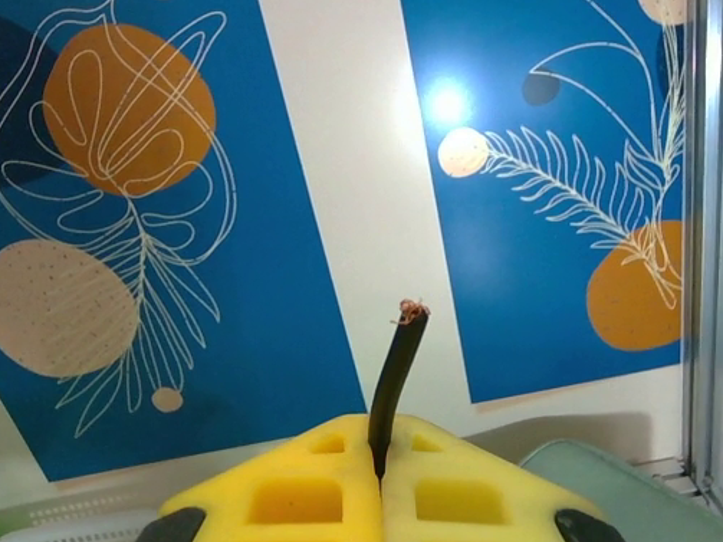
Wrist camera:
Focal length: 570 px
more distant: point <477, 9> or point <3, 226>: Point <3, 226>
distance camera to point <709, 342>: 61.8 cm
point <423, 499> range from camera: 7.4 cm
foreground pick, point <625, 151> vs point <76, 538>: Point <625, 151>
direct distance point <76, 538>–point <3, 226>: 37.7 cm
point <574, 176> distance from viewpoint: 56.3 cm
